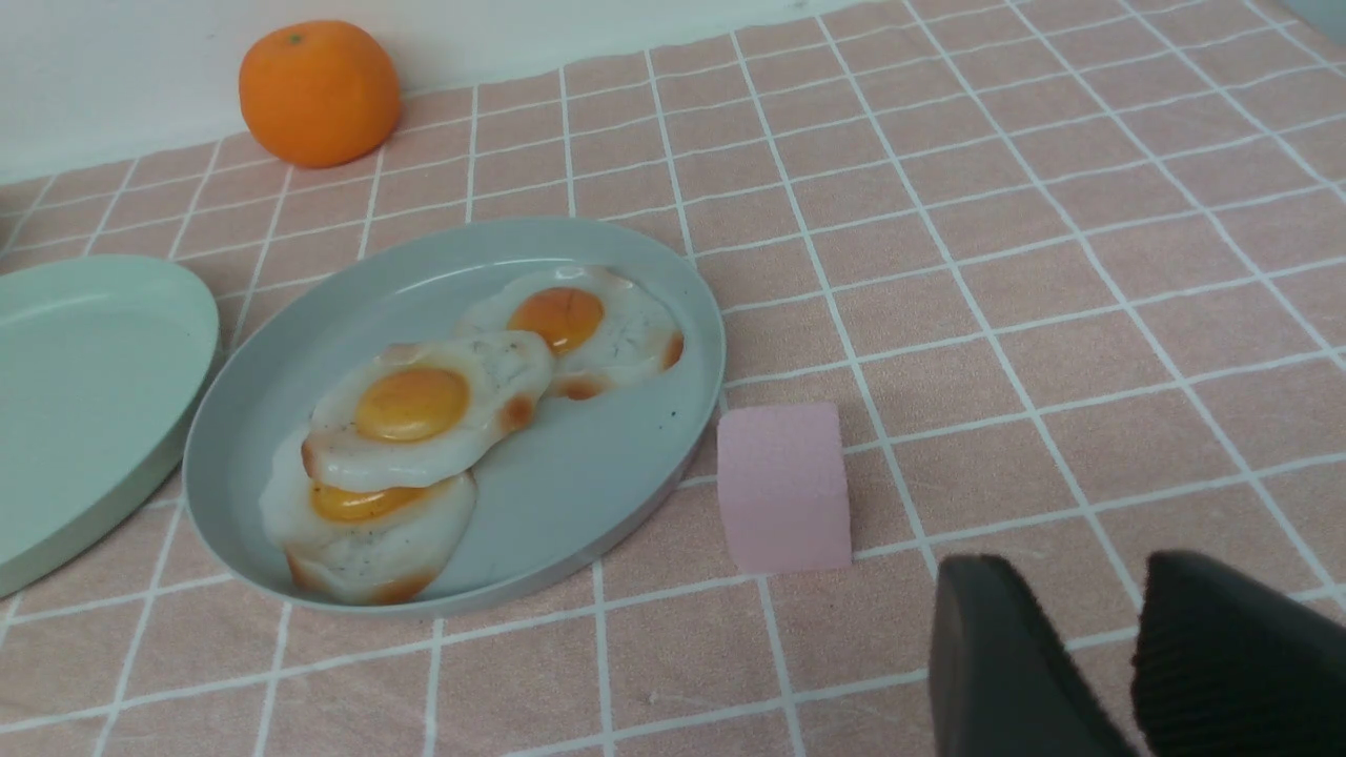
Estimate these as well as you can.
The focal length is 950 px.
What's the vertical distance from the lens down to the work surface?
It's 23.1 centimeters up.
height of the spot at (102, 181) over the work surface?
It's 0.0 centimeters up.
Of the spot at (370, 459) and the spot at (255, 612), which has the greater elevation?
The spot at (370, 459) is higher.
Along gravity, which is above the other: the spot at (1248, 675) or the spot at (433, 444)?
It's the spot at (1248, 675).
